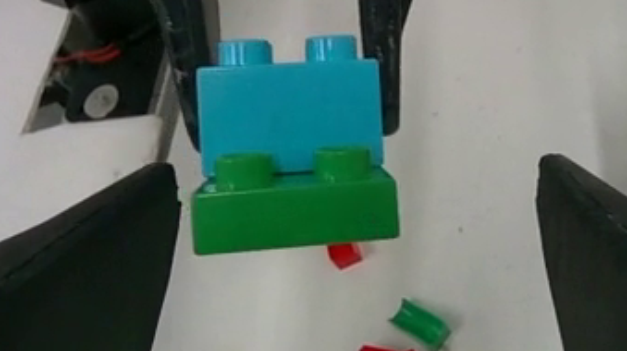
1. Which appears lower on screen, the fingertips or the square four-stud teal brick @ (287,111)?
the fingertips
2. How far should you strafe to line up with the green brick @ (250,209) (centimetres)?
left 1.5 cm
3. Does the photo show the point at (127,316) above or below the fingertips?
below
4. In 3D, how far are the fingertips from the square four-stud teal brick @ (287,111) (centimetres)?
around 2.7 cm
